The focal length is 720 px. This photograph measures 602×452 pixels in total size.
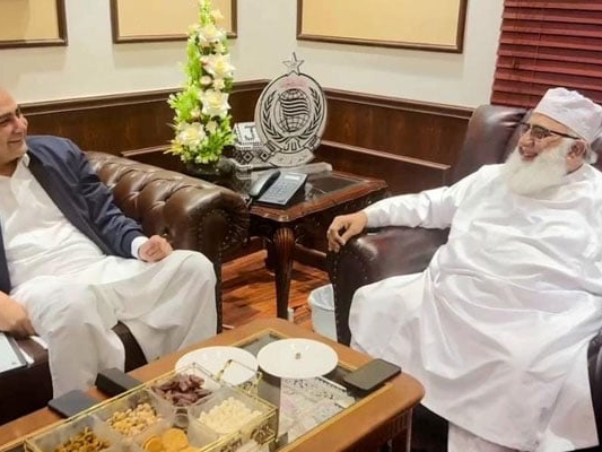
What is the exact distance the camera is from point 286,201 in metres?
2.65

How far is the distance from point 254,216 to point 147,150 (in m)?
0.87

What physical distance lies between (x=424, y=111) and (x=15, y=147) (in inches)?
68.7

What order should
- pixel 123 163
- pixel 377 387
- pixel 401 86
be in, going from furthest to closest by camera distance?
pixel 401 86 > pixel 123 163 > pixel 377 387

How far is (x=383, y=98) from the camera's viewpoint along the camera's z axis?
10.9 ft

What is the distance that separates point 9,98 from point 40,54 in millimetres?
725

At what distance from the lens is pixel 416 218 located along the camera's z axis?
8.04 ft

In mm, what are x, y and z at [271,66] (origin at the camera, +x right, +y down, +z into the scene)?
(-148, -809, 3663)

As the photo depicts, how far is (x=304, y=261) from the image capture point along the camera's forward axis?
375 cm

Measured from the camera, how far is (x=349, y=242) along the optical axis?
7.57 feet

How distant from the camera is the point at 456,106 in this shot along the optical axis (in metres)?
3.08

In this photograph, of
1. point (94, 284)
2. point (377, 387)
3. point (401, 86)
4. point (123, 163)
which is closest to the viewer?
point (377, 387)

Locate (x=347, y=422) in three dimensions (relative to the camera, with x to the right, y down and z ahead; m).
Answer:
(0.10, 0.41, 1.50)

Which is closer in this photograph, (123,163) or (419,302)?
(419,302)

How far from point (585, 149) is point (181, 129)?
4.85 ft

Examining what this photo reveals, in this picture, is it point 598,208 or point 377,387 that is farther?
point 598,208

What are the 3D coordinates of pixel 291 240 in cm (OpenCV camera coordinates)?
(-3, 5, 262)

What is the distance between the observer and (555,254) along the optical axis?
2104 mm

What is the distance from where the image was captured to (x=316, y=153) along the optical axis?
3.67m

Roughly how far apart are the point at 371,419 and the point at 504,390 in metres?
0.54

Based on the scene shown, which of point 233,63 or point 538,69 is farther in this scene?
point 233,63

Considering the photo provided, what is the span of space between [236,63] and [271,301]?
46.5 inches

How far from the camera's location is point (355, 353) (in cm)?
178
